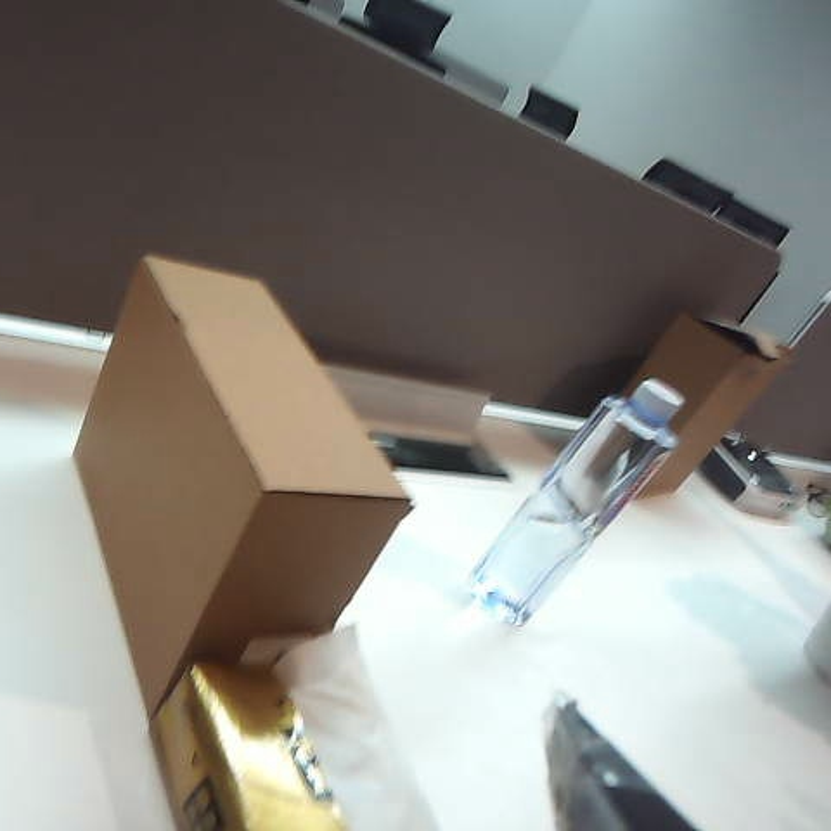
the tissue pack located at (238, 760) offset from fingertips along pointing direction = 180 mm.
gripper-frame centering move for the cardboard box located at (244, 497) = 28 mm left, then 133 mm down.
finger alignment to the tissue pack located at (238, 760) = 31 mm left, then 241 mm down.
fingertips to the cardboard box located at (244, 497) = 276 mm.
